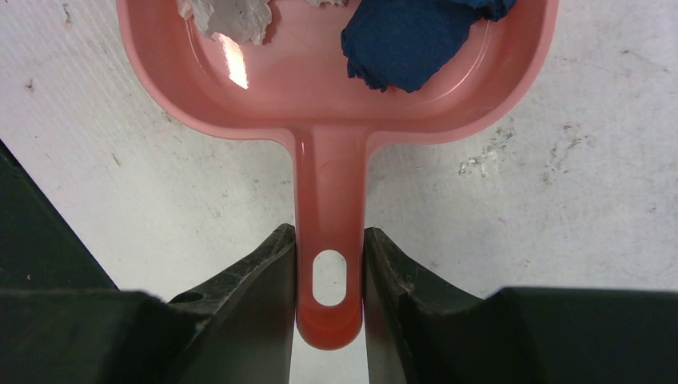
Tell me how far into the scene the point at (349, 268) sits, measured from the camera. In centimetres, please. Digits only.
13
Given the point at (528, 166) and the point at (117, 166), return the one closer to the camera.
point at (528, 166)
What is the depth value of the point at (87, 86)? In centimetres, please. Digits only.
16
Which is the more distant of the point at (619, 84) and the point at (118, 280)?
point at (118, 280)
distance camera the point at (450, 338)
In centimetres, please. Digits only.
5
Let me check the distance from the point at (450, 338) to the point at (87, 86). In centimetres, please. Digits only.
19
